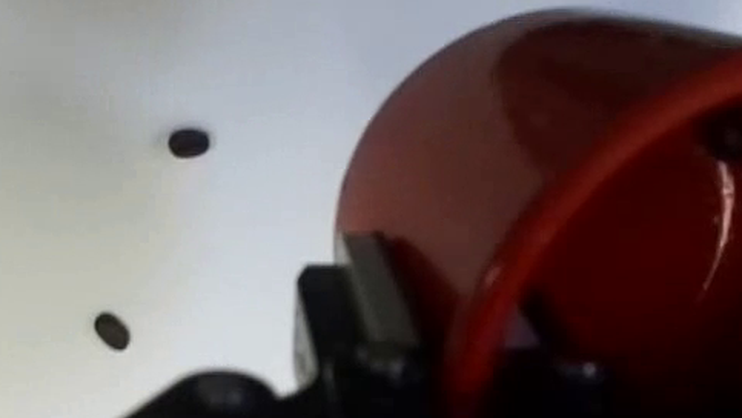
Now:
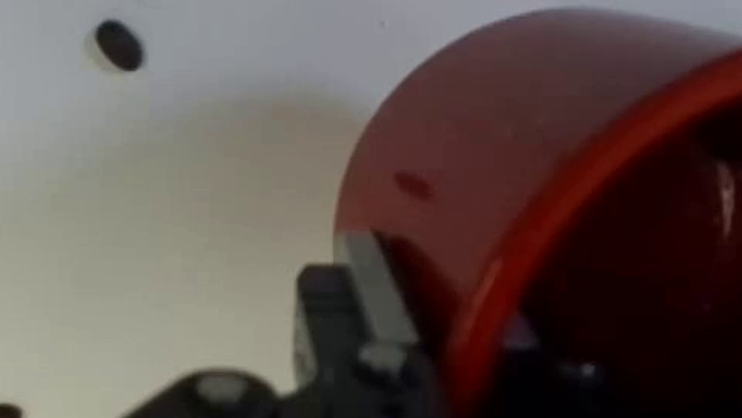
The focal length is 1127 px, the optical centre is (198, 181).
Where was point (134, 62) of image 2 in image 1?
[119, 327]
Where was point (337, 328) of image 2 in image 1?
on the gripper
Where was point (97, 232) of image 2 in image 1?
out of view
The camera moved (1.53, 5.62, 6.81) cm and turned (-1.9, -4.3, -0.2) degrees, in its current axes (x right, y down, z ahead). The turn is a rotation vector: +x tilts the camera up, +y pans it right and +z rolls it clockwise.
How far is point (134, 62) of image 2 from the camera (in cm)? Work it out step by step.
In image 1: (119, 327)
Lens distortion: small
Corrected for the turn = (119, 327) rotated by (1.9, 4.3, 0.2) degrees = (203, 289)
Shift in y = 289 − 62 = 227 px
Pixels from centre = 289 − 181 = 108 px
Depth = (focal length × move down − pixels from centre × move ahead) / shift = (1127 × 5.62 − 108 × 6.81) / 227 = (6333.74 − 735.48) / 227 = 5598.26 / 227 = 24.7 cm
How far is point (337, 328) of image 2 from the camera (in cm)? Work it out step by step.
In image 1: it moves with the camera, so can't triangulate
Estimated depth ≈ 14.9 cm
